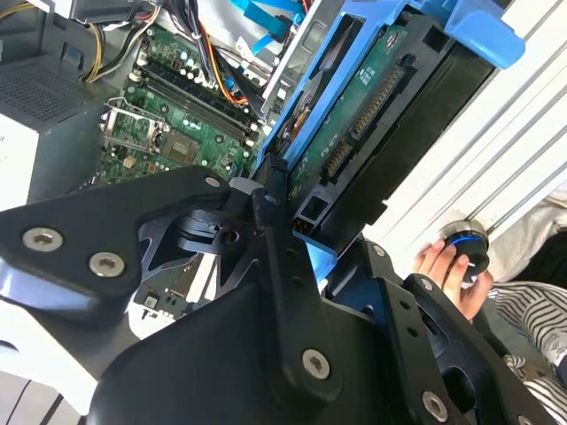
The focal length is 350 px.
Operator: Are the camera and the spot at pixel [96, 342] more than 10 centimetres apart?
Robot: no
Operator: What's the camera's distance to the spot at pixel [267, 48] in cm?
Robot: roughly 40.2 centimetres
Operator: What's the depth of the spot at pixel [504, 220] in this frame in cm?
Robot: roughly 49.4 centimetres
Operator: Is the spot at pixel [250, 406] more than 14 centimetres from where the picture was taken?
Robot: no
Operator: Let me know whether the spot at pixel [86, 79] is farther from the camera than 19 centimetres.
Robot: yes
Operator: Is the camera more than 20 centimetres away from the spot at pixel [233, 156]?
Robot: yes
Operator: Camera-to-spot at pixel [38, 78] range in cm?
Robot: roughly 36.7 centimetres
